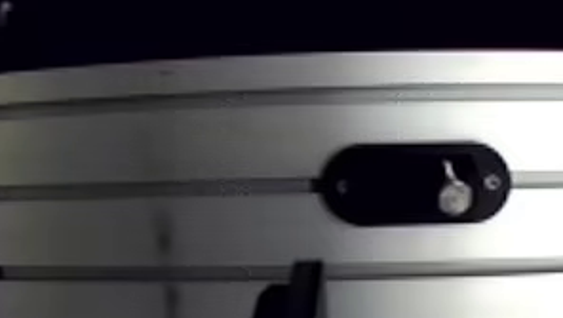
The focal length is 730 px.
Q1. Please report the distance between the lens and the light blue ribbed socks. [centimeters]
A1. The camera can't see the light blue ribbed socks from here.

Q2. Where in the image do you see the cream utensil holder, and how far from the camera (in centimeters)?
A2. The camera can't see the cream utensil holder from here.

